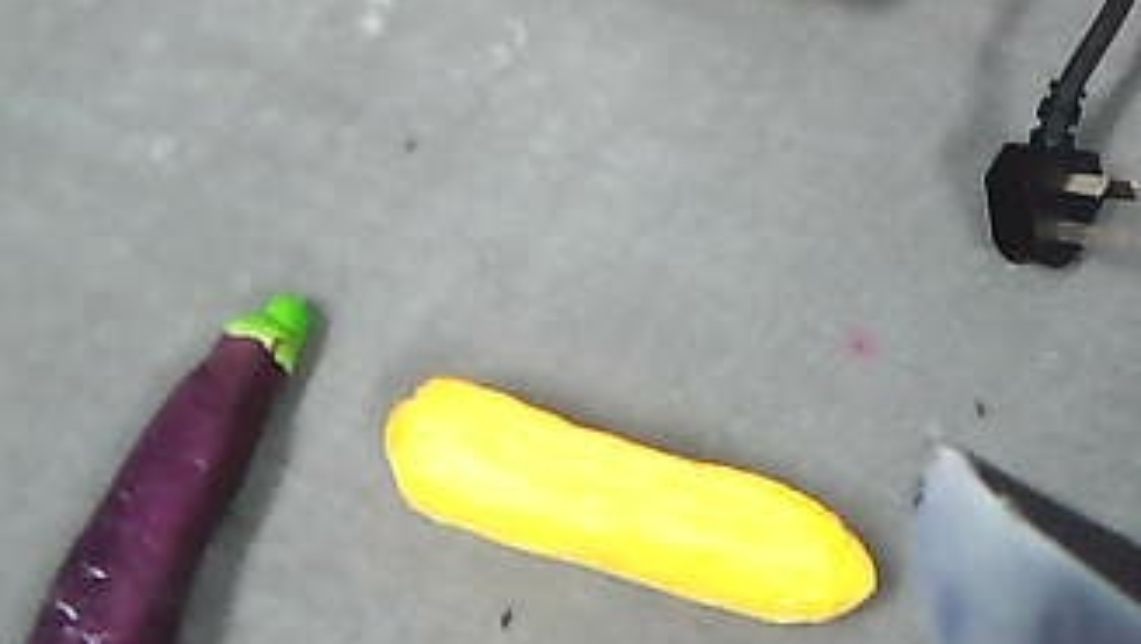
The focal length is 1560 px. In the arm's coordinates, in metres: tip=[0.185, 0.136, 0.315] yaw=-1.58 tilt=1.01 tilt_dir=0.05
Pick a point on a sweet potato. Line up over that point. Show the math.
Sweet potato: at (133, 576)
Spot straight below the gripper: below the image
Gap right in the image ≈ -0.091 m
Gap up in the image ≈ 0.102 m
Image right, in the arm's axes = (cos(yaw), sin(yaw)) = (cos(-1.58), sin(-1.58)) = (-0.009, -1.000)
Image up, in the arm's axes = (-sin(yaw), cos(yaw)) = (1.000, -0.009)
Move = gap right * image right + gap up * image up = -0.091 * (-0.009, -1.000) + 0.102 * (1.000, -0.009) = (0.103, 0.090) m
Target = tip + move = (0.185, 0.136) + (0.103, 0.090) = (0.288, 0.226) m
Distance to move = sqrt(0.103^2 + 0.090^2) = 0.137 m
Lined up before the move (within 0.02 m)? 0.137 >= 0.02, so no
